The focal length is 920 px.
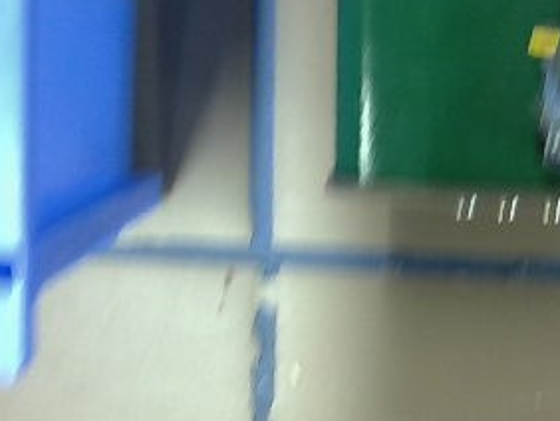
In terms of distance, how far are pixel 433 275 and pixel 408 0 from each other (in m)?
0.13

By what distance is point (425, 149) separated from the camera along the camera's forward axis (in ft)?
0.96

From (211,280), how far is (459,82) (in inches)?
5.86

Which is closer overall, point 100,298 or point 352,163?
point 352,163

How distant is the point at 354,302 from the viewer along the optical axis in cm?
38.2

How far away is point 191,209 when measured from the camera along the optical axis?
1.257 ft

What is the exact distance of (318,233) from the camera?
378mm

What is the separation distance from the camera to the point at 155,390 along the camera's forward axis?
40.1 cm

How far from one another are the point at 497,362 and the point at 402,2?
0.17 meters

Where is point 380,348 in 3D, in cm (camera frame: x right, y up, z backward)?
(4.2, -5.8, -38.4)

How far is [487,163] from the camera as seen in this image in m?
0.29

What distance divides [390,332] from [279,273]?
0.05 metres

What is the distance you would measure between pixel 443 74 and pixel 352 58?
3.0cm

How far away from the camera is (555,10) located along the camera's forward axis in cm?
28.1

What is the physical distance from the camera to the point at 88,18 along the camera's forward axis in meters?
0.31

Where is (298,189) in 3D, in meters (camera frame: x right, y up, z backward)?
(0.008, 0.009, -0.376)

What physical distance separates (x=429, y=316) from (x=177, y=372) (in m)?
0.11

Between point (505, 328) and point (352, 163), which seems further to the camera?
point (505, 328)

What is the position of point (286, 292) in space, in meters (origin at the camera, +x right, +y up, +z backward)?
(0.003, -0.034, -0.385)

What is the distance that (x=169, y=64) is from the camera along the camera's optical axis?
0.37 meters
